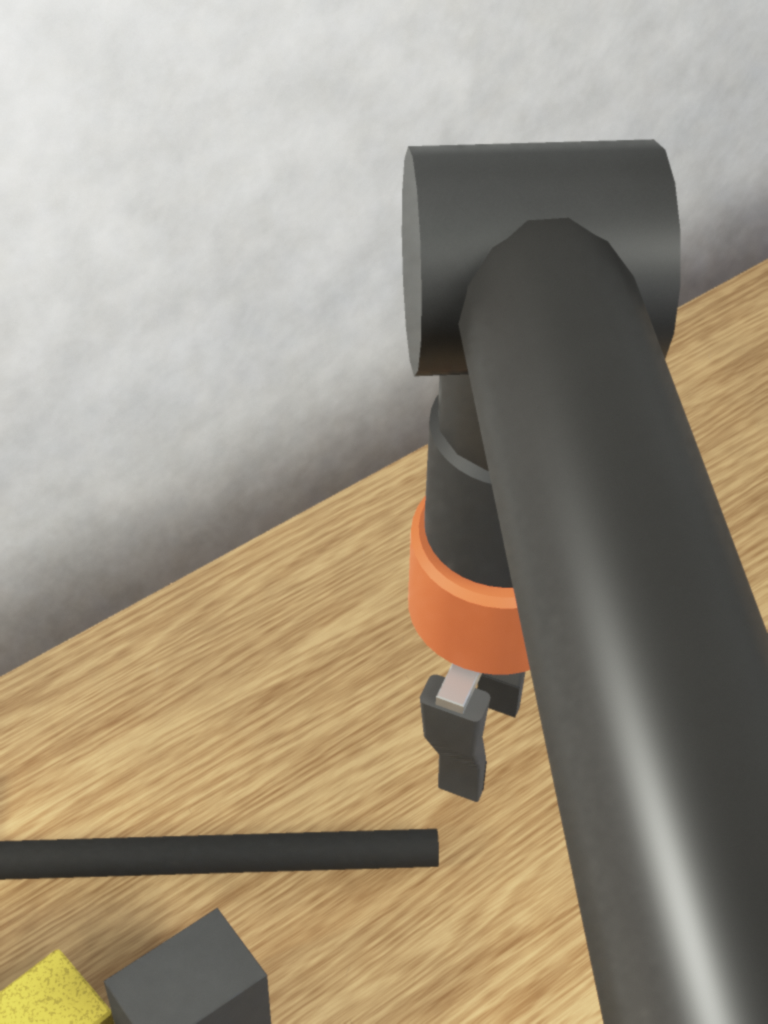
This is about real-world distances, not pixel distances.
distance from pixel x=613, y=602 to pixel x=177, y=840 - 76.4 cm
pixel x=613, y=602 depth - 34.0 cm
distant one of pixel x=572, y=134, pixel x=113, y=682 - pixel x=572, y=134
depth to pixel x=263, y=995 - 94.4 cm
